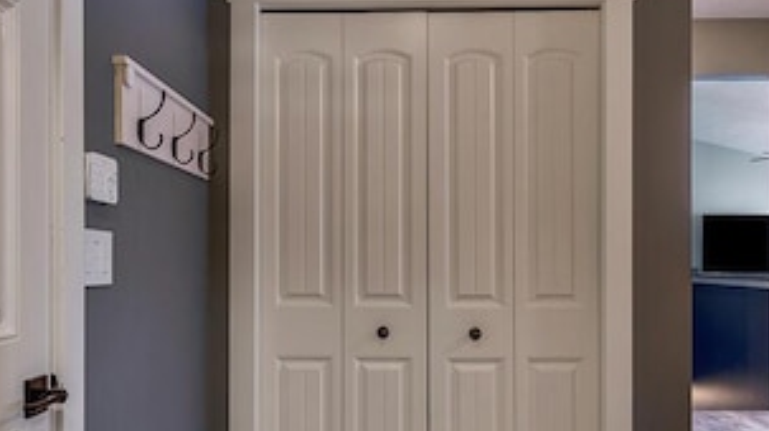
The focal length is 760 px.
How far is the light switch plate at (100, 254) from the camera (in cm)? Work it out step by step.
Opposite edges: (98, 229), (98, 288)
Real size ≈ 12.8 cm
Size in the image = 288 - 229 = 59 px
Distance from the camera = focal length * real size / size in the image = 760 * 12.8 / 59 = 164.9 cm
